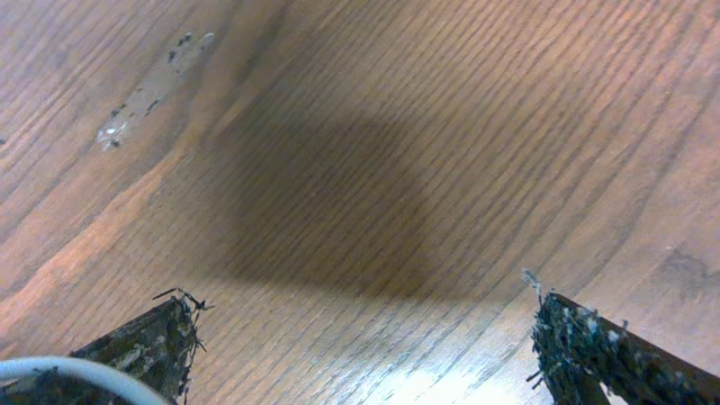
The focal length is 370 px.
To touch the small pale scuff located at (x=165, y=74), the robot must shift its gripper 10.1 cm to the left, 5.2 cm up and 12.8 cm forward.
